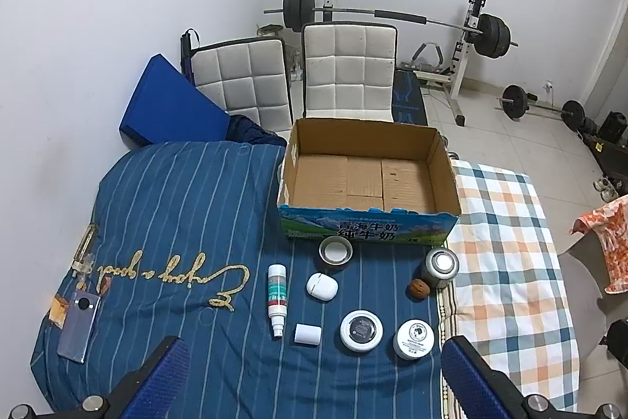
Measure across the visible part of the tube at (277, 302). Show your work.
Actual span ≈ 13.0 cm
Edges: (277, 264), (277, 338)
Apparent span = 338 - 264 = 74 px
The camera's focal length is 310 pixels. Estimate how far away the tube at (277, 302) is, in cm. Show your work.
Distance = focal length * actual span / apparent span = 310 * 13.0 / 74 = 54.5 cm
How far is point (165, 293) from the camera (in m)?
0.54
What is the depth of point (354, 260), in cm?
57.1
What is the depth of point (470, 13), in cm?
132.8
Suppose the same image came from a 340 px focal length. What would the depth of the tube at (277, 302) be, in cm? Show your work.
Distance = focal length * actual span / apparent span = 340 * 13.0 / 74 = 59.7 cm
